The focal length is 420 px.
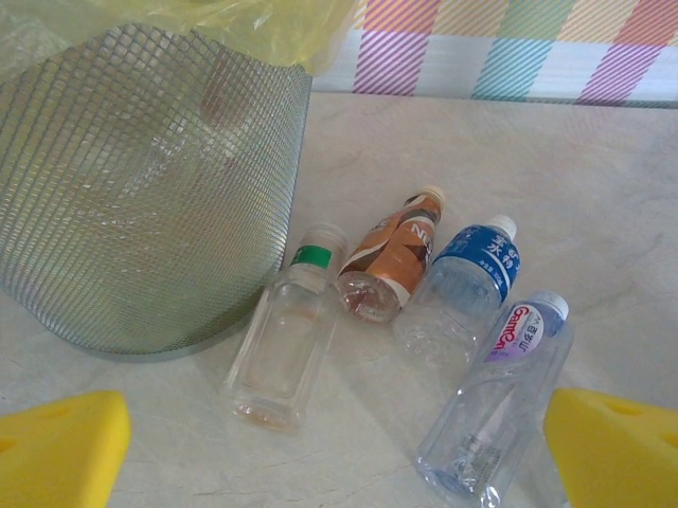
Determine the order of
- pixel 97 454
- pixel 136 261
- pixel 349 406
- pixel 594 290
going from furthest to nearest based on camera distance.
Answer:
pixel 594 290 → pixel 349 406 → pixel 136 261 → pixel 97 454

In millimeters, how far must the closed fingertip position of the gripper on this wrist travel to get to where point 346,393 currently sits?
233

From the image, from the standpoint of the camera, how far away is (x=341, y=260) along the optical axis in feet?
1.099

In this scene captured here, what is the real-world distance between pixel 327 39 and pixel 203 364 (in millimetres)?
245

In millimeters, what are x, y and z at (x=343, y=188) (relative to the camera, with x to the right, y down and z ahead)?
(11, -71, 445)

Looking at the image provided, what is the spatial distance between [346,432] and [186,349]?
0.443ft

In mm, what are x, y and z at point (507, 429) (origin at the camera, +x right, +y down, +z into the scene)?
(126, 125, 298)

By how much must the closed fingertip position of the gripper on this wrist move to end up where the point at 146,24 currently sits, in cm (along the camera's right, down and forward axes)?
(-4.9, -9.5, 1.4)

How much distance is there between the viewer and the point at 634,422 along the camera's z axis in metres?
0.072

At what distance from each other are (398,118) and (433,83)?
0.294 feet

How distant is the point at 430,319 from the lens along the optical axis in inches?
12.08

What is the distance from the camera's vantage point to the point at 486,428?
295mm

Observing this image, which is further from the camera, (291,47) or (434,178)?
(434,178)

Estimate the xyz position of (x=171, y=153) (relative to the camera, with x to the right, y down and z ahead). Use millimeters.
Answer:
(-64, -40, 163)

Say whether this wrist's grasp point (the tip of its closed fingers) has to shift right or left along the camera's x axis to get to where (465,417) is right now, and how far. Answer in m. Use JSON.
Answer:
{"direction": "right", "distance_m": 0.094}

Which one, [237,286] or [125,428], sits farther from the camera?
[237,286]

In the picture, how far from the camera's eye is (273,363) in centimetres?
32.2

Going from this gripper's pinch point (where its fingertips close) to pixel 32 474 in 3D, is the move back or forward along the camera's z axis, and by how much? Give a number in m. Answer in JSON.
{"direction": "back", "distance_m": 0.027}

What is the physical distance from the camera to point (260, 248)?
0.273 m

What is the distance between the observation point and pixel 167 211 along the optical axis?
186 mm

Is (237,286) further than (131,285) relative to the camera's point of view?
Yes

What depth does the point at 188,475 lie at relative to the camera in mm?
270

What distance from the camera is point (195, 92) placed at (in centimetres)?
14.6

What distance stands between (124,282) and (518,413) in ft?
0.912

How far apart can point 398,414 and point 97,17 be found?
29.5 centimetres

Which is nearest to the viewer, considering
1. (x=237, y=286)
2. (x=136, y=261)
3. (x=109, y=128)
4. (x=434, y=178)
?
(x=109, y=128)

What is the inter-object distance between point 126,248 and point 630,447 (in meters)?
0.197
